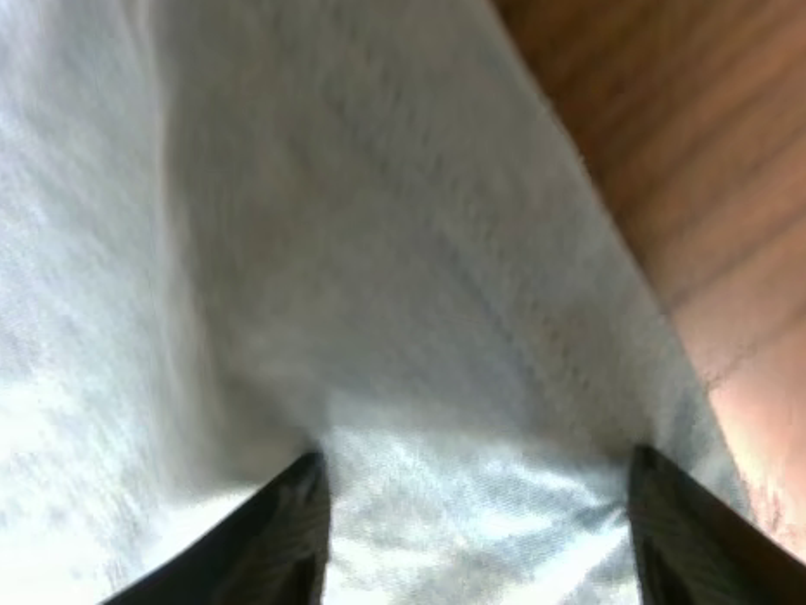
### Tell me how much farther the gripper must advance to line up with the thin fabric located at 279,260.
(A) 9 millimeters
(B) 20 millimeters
(A) 9 millimeters

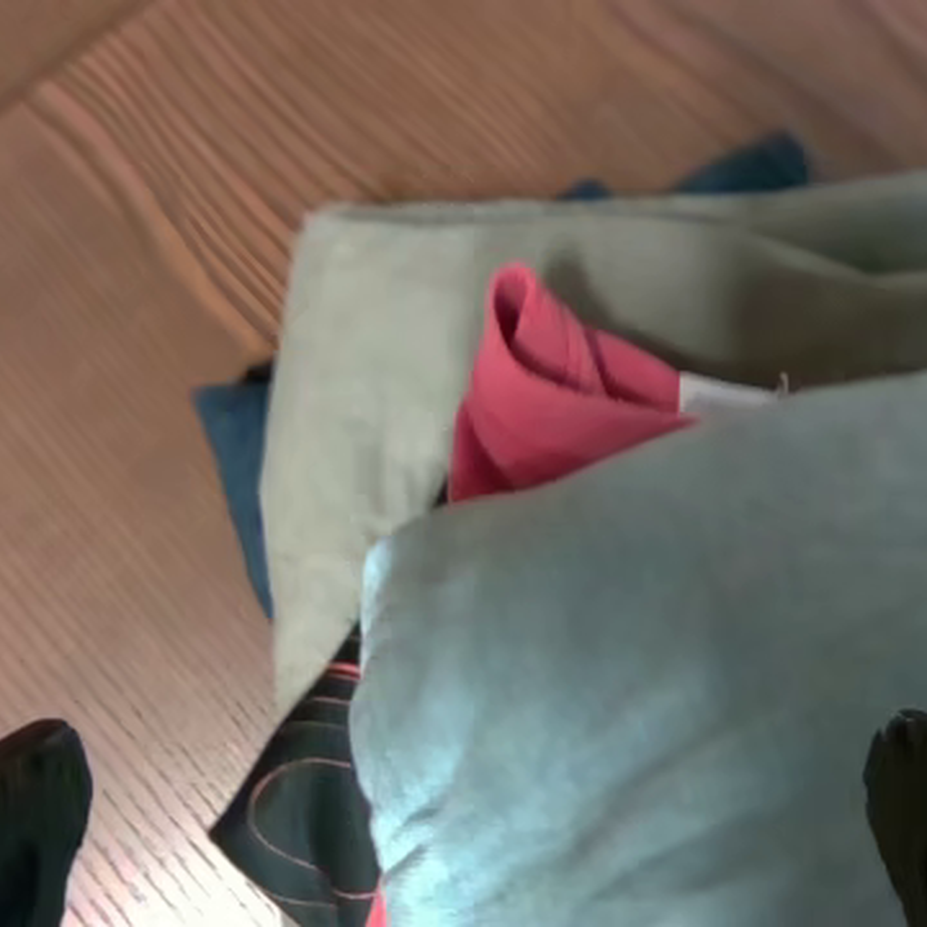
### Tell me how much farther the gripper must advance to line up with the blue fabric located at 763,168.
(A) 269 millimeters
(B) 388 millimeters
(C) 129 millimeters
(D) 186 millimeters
(A) 269 millimeters

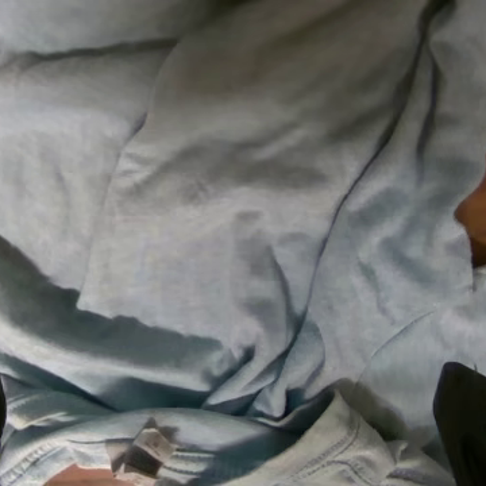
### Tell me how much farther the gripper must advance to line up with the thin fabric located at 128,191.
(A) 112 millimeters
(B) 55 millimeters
(A) 112 millimeters

